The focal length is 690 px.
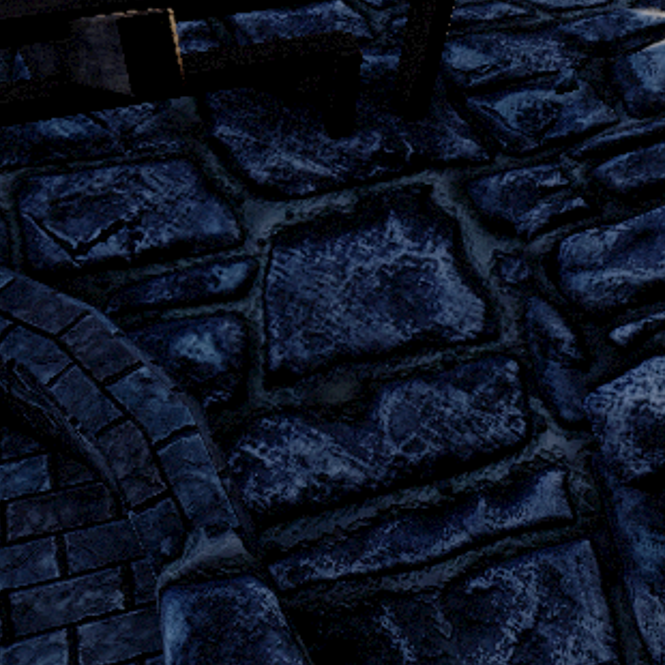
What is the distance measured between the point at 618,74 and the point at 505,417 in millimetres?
1800

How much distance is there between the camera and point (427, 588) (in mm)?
1989

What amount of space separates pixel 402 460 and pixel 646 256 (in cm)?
114

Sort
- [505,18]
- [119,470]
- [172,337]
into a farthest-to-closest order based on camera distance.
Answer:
[505,18] → [172,337] → [119,470]

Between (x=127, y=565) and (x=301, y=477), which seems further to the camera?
(x=127, y=565)

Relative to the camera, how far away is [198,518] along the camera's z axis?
1987mm

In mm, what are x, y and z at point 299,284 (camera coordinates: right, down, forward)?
(-130, -174, 2497)

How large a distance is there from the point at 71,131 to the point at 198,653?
2123mm

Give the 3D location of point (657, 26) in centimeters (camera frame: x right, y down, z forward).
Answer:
(149, -141, 328)

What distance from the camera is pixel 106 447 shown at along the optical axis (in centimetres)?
204

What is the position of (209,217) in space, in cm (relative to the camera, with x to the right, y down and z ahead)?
(-49, -44, 263)

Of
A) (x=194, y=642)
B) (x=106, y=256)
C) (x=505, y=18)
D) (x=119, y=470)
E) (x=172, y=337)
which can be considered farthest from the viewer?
(x=505, y=18)

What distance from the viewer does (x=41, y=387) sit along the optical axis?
7.04 feet

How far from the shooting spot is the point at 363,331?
241 cm

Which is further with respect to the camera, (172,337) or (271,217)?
(271,217)

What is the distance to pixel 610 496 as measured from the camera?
7.12 ft

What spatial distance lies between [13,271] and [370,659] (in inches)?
68.6

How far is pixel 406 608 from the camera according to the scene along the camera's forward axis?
6.42 feet

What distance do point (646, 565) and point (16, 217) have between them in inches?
97.0

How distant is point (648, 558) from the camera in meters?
2.08

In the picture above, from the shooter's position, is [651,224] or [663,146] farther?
[663,146]

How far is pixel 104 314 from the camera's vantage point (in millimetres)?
2330

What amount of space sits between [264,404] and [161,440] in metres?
0.36
